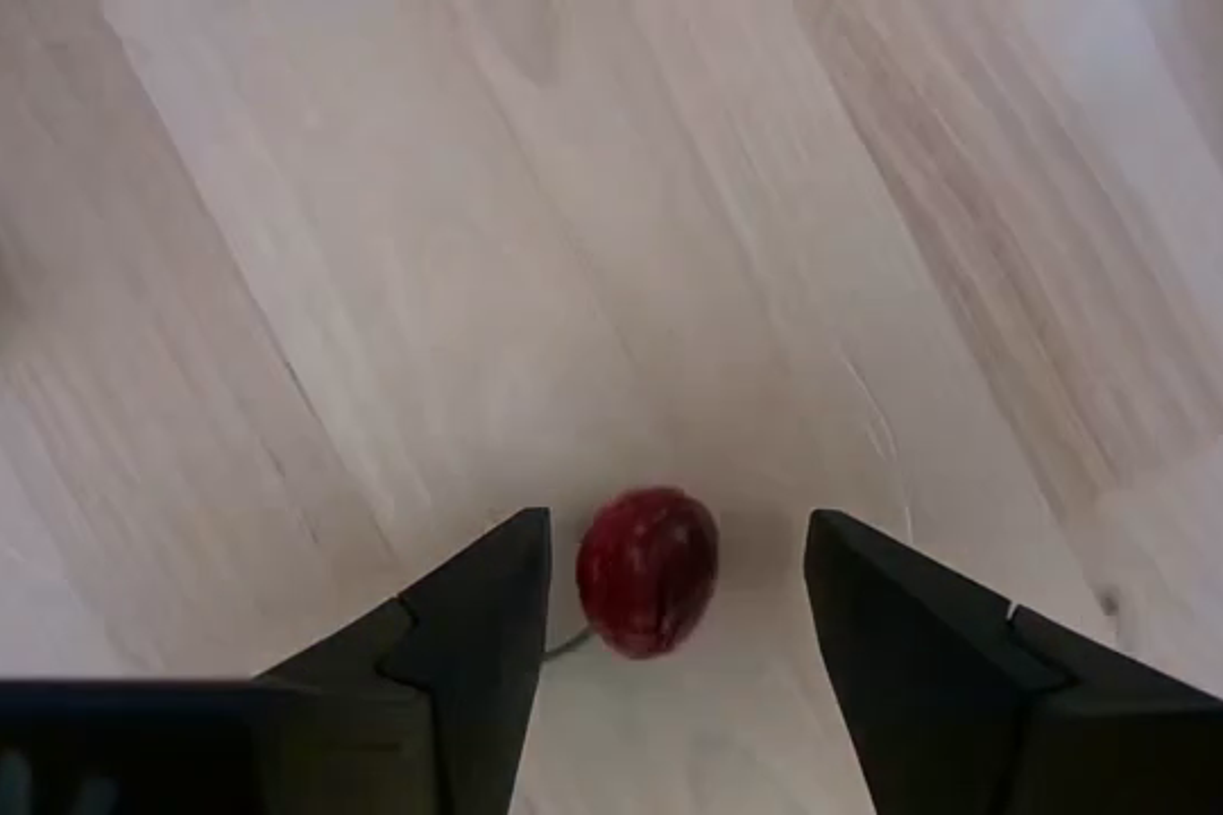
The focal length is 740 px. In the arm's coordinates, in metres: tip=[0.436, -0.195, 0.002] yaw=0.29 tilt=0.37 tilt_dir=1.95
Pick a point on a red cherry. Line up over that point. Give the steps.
Red cherry: pixel (646, 573)
Spot straight below the gripper: (686, 543)
Error right in the picture ≈ -0.006 m
Error up in the picture ≈ -0.001 m
Picture right, in the arm's axes = (cos(yaw), sin(yaw)) = (cos(0.29), sin(0.29)) = (0.958, 0.286)
Picture up, in the arm's axes = (-sin(yaw), cos(yaw)) = (-0.286, 0.958)
Move = error right × picture right + error up × picture up = -0.006 × (0.958, 0.286) + (-0.001) × (-0.286, 0.958) = (-0.005, -0.003) m
New position = tip + move = (0.436, -0.195) + (-0.005, -0.003) = (0.431, -0.198) m
Length of the move = √((-0.005)² + (-0.003)²) = 0.006 m
Lined up to begin with (within 0.02 m)? 0.006 < 0.02, so yes
